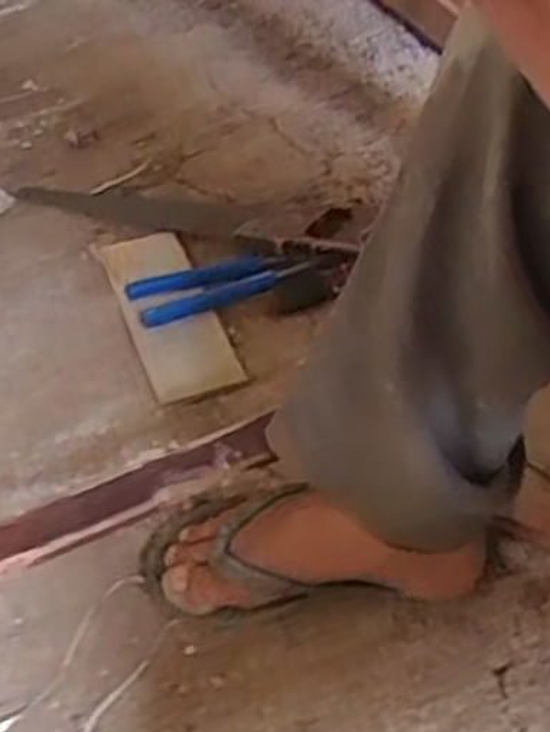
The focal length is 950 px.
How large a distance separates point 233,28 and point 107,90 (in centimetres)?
22.5

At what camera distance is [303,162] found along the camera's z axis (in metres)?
1.097

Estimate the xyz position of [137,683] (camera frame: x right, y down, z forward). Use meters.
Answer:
(-0.099, 0.225, 0.725)

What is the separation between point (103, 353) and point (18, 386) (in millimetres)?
83

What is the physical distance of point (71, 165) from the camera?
1.096m

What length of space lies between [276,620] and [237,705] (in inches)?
2.69

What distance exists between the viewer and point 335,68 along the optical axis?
4.041ft

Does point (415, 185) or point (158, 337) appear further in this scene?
point (158, 337)

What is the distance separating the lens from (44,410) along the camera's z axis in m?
0.859

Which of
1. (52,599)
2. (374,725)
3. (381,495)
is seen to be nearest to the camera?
(381,495)

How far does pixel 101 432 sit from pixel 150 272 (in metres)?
0.184

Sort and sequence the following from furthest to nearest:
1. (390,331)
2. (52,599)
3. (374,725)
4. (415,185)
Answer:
(52,599)
(374,725)
(390,331)
(415,185)

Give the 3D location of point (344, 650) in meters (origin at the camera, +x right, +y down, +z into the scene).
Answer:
(0.051, 0.205, 0.731)

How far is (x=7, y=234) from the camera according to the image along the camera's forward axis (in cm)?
102.4

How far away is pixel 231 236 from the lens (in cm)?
97.6

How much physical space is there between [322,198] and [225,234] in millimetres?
127

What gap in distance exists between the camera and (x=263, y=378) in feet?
2.911

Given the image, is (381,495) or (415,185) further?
(381,495)

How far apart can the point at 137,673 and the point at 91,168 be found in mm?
591

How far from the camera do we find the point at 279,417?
66.1 cm

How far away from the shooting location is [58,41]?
1.282 meters

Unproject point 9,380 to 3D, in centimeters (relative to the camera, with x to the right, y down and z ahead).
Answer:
(-24.4, 1.1, 88.3)

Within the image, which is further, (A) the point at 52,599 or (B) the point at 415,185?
(A) the point at 52,599
